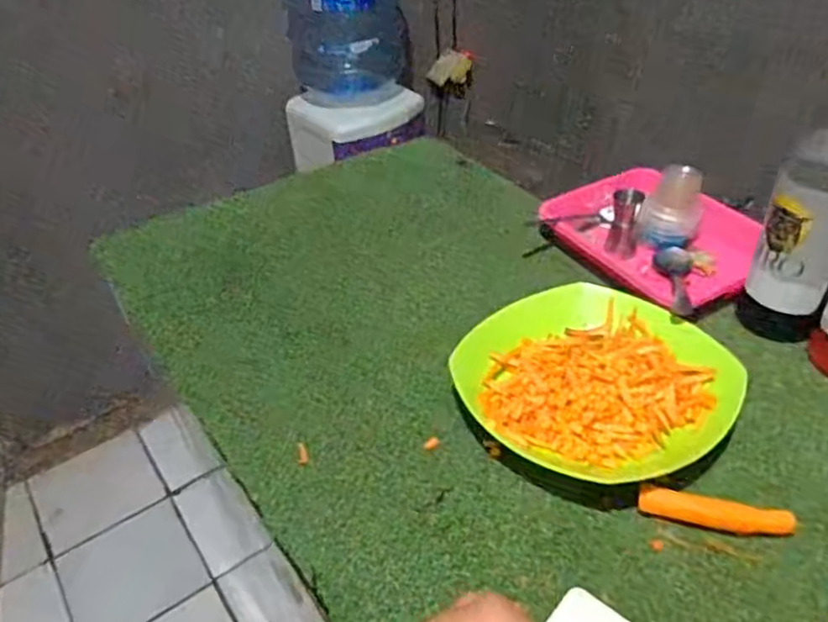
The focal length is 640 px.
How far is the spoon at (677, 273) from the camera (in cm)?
65.1
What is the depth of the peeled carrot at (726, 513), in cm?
45.6
